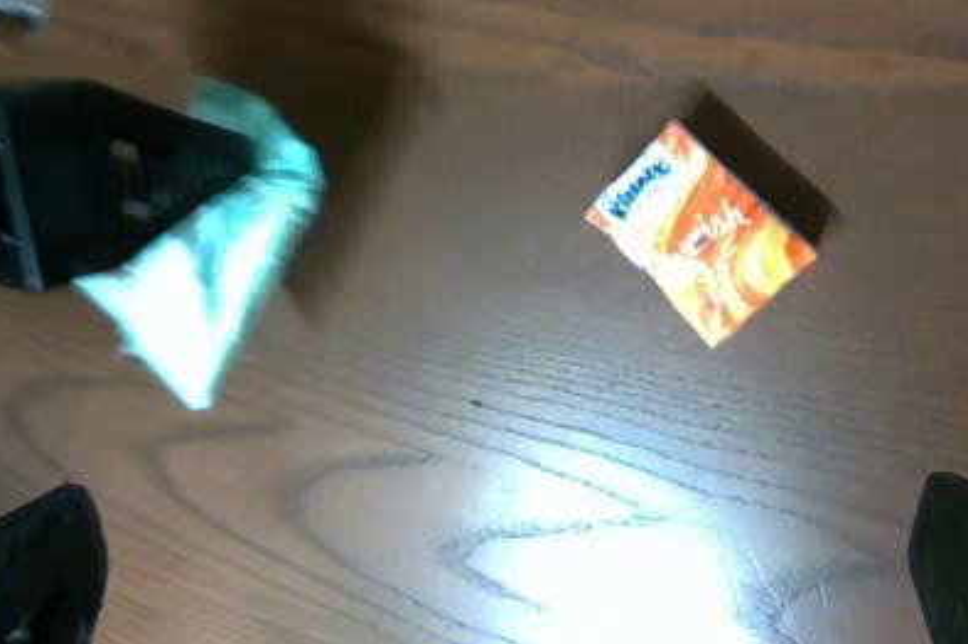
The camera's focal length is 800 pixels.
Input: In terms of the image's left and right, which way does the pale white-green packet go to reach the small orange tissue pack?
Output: Right
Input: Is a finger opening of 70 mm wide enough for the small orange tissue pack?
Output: Yes
